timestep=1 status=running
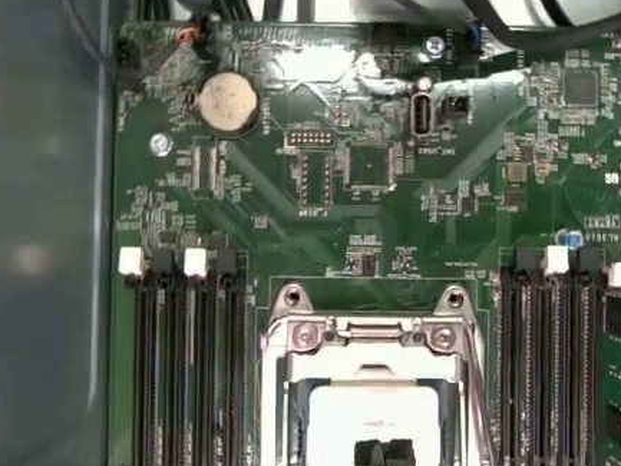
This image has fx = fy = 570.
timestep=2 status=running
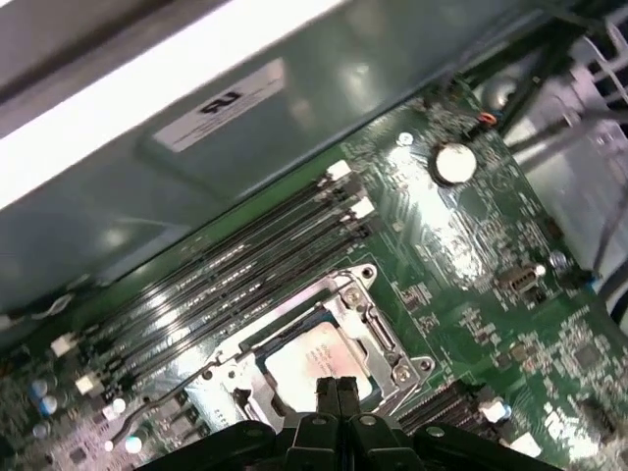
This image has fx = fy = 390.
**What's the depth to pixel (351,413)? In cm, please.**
12.4 cm.

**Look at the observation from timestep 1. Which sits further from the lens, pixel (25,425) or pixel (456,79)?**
Pixel (456,79).

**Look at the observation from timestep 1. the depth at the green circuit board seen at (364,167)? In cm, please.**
19.9 cm.

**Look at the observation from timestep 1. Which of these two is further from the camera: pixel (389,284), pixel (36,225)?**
Pixel (389,284).

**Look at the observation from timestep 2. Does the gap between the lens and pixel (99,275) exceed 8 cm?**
Yes.

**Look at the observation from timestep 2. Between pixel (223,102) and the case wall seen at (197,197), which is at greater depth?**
The case wall seen at (197,197).

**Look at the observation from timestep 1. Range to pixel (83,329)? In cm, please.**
18.9 cm.

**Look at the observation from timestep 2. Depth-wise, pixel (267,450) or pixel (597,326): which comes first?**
Pixel (267,450).

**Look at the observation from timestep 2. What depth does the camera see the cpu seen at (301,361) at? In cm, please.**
18.8 cm.

